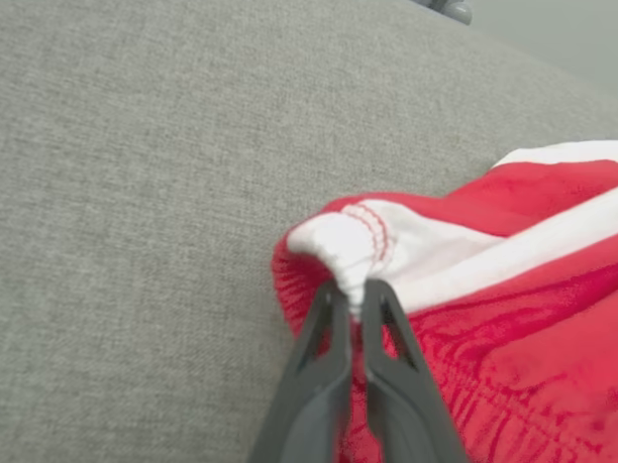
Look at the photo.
the surface at [211, 105] camera distance (millimetres) = 182
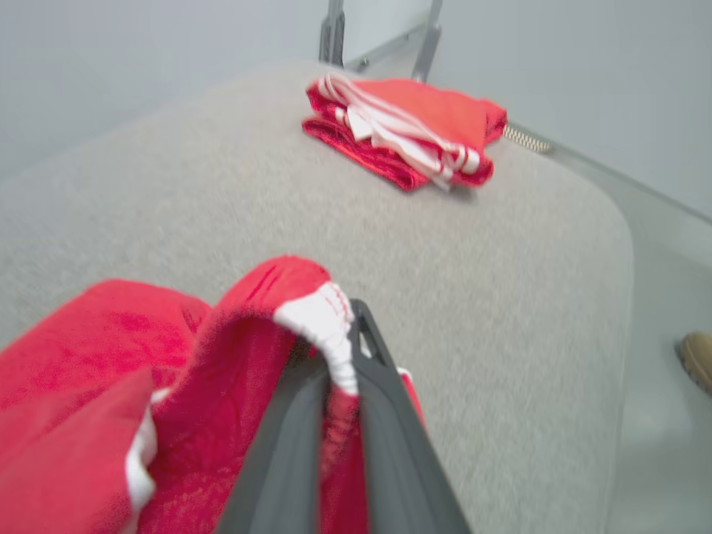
the surface at [319, 71] camera distance (millimetres) = 463
